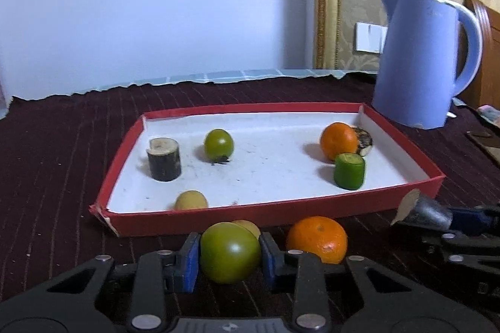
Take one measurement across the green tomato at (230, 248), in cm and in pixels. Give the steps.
Actual span ≈ 3.0 cm
Edge pixels: (230, 222), (230, 283)
Span in pixels = 283 − 222 = 61 px
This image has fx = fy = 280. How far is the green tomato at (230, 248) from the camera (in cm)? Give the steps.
Depth = focal length × actual span / span in pixels = 280 × 3.0 / 61 = 13.8 cm
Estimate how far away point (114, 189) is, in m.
0.242
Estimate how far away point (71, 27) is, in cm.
76.9
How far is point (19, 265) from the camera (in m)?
0.184
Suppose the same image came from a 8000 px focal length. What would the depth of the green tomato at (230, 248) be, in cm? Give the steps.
Depth = focal length × actual span / span in pixels = 8000 × 3.0 / 61 = 393.4 cm
